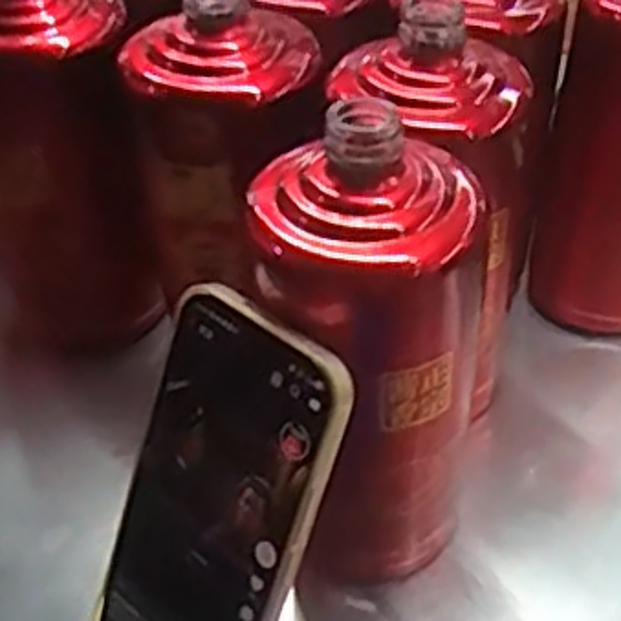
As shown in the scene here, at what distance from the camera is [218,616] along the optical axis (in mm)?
368

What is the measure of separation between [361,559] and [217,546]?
0.259 ft

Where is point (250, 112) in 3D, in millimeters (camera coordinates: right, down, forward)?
(-24, -80, 420)

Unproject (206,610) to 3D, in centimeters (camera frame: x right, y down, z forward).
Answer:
(-3.7, 10.8, 37.3)

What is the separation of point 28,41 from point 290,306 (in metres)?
0.194

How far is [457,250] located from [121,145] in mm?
204

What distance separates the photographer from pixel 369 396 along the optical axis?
0.355 m

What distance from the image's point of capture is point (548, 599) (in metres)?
0.418

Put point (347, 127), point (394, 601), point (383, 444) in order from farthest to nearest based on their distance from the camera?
point (394, 601) > point (383, 444) > point (347, 127)

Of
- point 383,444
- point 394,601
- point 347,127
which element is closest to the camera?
point 347,127

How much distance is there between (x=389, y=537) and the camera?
416 mm

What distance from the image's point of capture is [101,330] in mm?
541

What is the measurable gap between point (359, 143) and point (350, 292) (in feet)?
0.161

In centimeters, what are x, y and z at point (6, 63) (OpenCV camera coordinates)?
(-13.1, -10.8, 46.9)

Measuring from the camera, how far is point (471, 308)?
36.4cm

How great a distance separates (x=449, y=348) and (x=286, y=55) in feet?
0.503

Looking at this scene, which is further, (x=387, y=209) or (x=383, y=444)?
(x=383, y=444)

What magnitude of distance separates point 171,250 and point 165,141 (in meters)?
0.058

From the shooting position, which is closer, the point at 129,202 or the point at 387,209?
the point at 387,209

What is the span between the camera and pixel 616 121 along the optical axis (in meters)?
0.477

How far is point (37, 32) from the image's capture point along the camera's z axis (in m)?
0.464

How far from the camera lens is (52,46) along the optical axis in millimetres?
462

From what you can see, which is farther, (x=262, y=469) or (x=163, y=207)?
(x=163, y=207)
